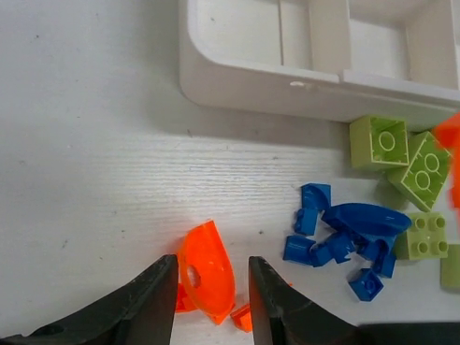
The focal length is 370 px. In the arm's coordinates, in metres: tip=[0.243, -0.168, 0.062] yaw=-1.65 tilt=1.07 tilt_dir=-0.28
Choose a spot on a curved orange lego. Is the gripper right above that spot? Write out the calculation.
Curved orange lego: at (204, 263)
Where the gripper would land: (191, 267)
Offset right in the image ≈ 0.007 m
Offset up in the image ≈ 0.003 m
Image right, in the arm's axes = (cos(yaw), sin(yaw)) = (cos(-1.65), sin(-1.65)) = (-0.079, -0.997)
Image up, in the arm's axes = (-sin(yaw), cos(yaw)) = (0.997, -0.079)
Move = offset right * image right + offset up * image up = 0.007 * (-0.079, -0.997) + 0.003 * (0.997, -0.079) = (0.002, -0.007) m
New position = tip + move = (0.243, -0.168) + (0.002, -0.007) = (0.245, -0.175) m
Length of the move = sqrt(0.002^2 + (-0.007)^2) = 0.007 m
Lined up (within 0.02 m)? 0.007 < 0.02, so yes
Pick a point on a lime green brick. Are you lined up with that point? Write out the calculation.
Lime green brick: at (459, 274)
Where the gripper would land: (191, 267)
Offset right in the image ≈ 0.200 m
Offset up in the image ≈ -0.005 m
Image right, in the arm's axes = (cos(yaw), sin(yaw)) = (cos(-1.65), sin(-1.65)) = (-0.079, -0.997)
Image up, in the arm's axes = (-sin(yaw), cos(yaw)) = (0.997, -0.079)
Move = offset right * image right + offset up * image up = 0.200 * (-0.079, -0.997) + (-0.005) * (0.997, -0.079) = (-0.021, -0.199) m
New position = tip + move = (0.243, -0.168) + (-0.021, -0.199) = (0.222, -0.367) m
Length of the move = sqrt((-0.021)^2 + (-0.199)^2) = 0.200 m
Lined up (within 0.02 m)? 0.200 >= 0.02, so no
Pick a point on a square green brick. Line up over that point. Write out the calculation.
Square green brick: at (420, 181)
Where the gripper would land: (191, 267)
Offset right in the image ≈ 0.160 m
Offset up in the image ≈ 0.059 m
Image right, in the arm's axes = (cos(yaw), sin(yaw)) = (cos(-1.65), sin(-1.65)) = (-0.079, -0.997)
Image up, in the arm's axes = (-sin(yaw), cos(yaw)) = (0.997, -0.079)
Move = offset right * image right + offset up * image up = 0.160 * (-0.079, -0.997) + 0.059 * (0.997, -0.079) = (0.046, -0.164) m
New position = tip + move = (0.243, -0.168) + (0.046, -0.164) = (0.289, -0.332) m
Length of the move = sqrt(0.046^2 + (-0.164)^2) = 0.170 m
Lined up before the move (within 0.02 m)? 0.170 >= 0.02, so no
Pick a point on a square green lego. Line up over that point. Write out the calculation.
Square green lego: at (378, 138)
Where the gripper would land: (191, 267)
Offset right in the image ≈ 0.120 m
Offset up in the image ≈ 0.082 m
Image right, in the arm's axes = (cos(yaw), sin(yaw)) = (cos(-1.65), sin(-1.65)) = (-0.079, -0.997)
Image up, in the arm's axes = (-sin(yaw), cos(yaw)) = (0.997, -0.079)
Move = offset right * image right + offset up * image up = 0.120 * (-0.079, -0.997) + 0.082 * (0.997, -0.079) = (0.072, -0.126) m
New position = tip + move = (0.243, -0.168) + (0.072, -0.126) = (0.315, -0.294) m
Length of the move = sqrt(0.072^2 + (-0.126)^2) = 0.145 m
Lined up before the move (within 0.02 m)? 0.145 >= 0.02, so no
